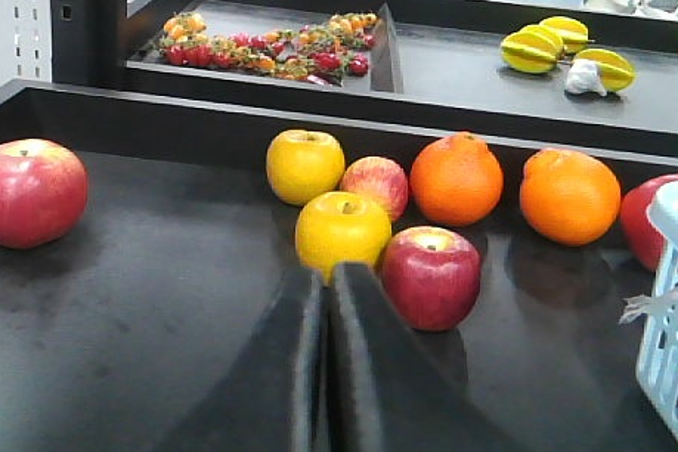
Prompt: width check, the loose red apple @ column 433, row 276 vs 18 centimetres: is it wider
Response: no

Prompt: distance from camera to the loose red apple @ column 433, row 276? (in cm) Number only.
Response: 55.9

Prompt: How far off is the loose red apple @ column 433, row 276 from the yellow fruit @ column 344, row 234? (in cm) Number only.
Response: 8.3

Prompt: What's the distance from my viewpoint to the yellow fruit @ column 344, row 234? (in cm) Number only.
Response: 60.1

